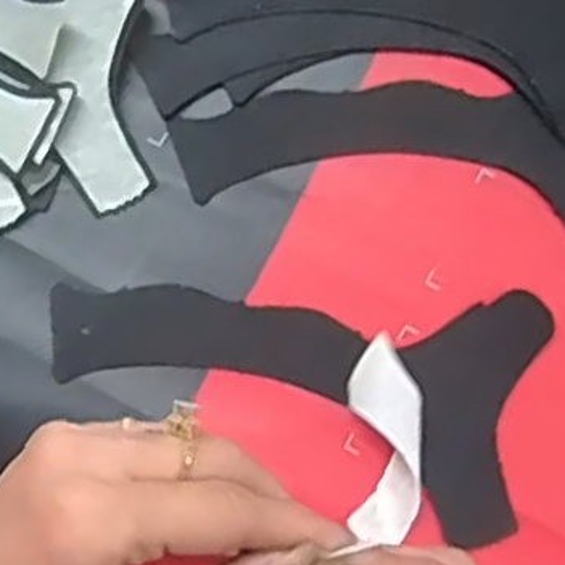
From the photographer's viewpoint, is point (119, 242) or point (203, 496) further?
point (119, 242)

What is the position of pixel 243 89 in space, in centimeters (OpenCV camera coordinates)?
(-1.6, -7.8, 40.5)

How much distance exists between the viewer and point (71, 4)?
377 millimetres

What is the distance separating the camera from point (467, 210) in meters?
0.398

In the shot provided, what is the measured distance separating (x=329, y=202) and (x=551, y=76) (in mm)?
103

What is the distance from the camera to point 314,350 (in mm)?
391

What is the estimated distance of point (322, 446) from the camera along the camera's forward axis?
0.383 meters

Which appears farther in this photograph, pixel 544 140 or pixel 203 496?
pixel 544 140

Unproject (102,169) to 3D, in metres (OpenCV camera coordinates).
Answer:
(-0.071, -0.044, 0.392)

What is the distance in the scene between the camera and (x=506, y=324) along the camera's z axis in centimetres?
39.1

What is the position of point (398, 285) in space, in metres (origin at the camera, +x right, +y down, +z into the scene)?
(0.045, 0.001, 0.394)

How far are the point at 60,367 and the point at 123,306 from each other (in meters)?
0.033

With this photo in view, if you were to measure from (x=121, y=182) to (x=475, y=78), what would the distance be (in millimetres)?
148

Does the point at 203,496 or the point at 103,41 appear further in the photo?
the point at 103,41

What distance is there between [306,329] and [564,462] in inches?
4.31

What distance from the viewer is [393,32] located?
40.7 cm

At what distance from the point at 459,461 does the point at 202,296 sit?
0.380 feet

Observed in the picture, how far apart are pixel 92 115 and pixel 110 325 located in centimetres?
8.2

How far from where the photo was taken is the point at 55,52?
37.9 cm

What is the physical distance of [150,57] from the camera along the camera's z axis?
404 millimetres

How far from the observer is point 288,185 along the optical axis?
1.309 feet
